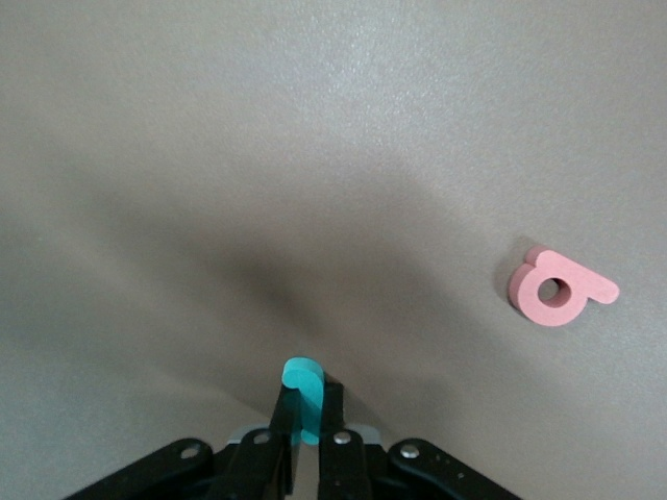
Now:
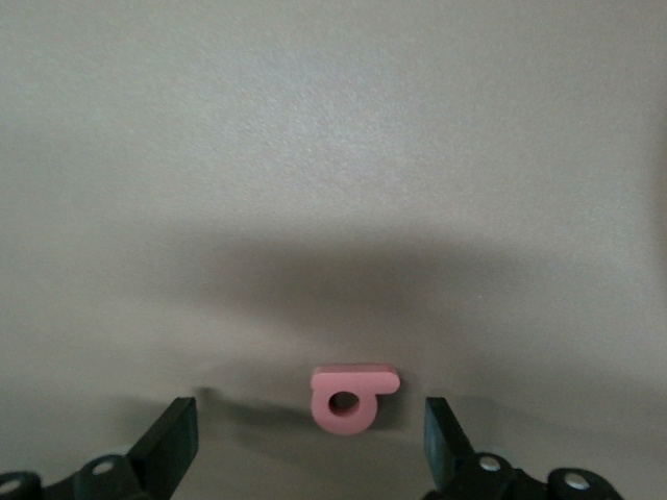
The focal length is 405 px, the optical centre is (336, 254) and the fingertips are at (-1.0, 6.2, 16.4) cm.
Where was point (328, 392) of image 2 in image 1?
[548, 273]
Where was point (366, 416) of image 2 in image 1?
[567, 313]
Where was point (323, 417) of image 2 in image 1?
[528, 295]
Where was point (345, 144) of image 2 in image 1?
out of view
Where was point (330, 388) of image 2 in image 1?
[553, 270]
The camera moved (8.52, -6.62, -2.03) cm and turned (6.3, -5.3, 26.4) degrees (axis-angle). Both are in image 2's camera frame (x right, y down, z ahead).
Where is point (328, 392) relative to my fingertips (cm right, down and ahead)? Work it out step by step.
In image 1: (548, 273)
Lens distortion: small
With the camera's turn undone = (548, 273) rotated by (-6.3, 5.3, -26.4) degrees = (592, 208)
Shift in x = 592 − 328 = 264 px
Pixels from centre = 592 − 336 = 256 px
Depth = (focal length × move right − pixels from centre × move ahead) / shift = (405 × 8.52 − 256 × (-2.03)) / 264 = (3450.6 − (-519.68)) / 264 = 3970.28 / 264 = 15.0 cm
Right of the camera = (x − centre x) × depth / focal length = (328 − 336) × 15.0 / 405 = -0.3 cm
Down from the camera = (y − centre y) × depth / focal length = (392 − 254) × 15.0 / 405 = 5.1 cm
Offset = (right, down, depth) − fingertips = (-0.3, 5.1, 15.0) − (-1.0, 6.2, 16.4) = (0.7, -1.1, -1.4) cm
Would closing now pinch that exact spot? maybe
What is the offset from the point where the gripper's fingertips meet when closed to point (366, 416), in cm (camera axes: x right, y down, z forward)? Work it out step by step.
In image 1: (567, 313)
Lens distortion: small
With the camera's turn undone = (567, 313) rotated by (-6.3, 5.3, -26.4) degrees = (633, 236)
Shift in x = 633 − 366 = 267 px
Pixels from centre = 633 − 336 = 297 px
Depth = (focal length × move right − pixels from centre × move ahead) / shift = (405 × 8.52 − 297 × (-2.03)) / 267 = (3450.6 − (-602.91)) / 267 = 4053.51 / 267 = 15.2 cm
Right of the camera = (x − centre x) × depth / focal length = (366 − 336) × 15.2 / 405 = 1.1 cm
Down from the camera = (y − centre y) × depth / focal length = (416 − 254) × 15.2 / 405 = 6.1 cm
Offset = (right, down, depth) − fingertips = (1.1, 6.1, 15.2) − (-1.0, 6.2, 16.4) = (2.1, -0.1, -1.2) cm
Would closing now pinch that exact spot? maybe
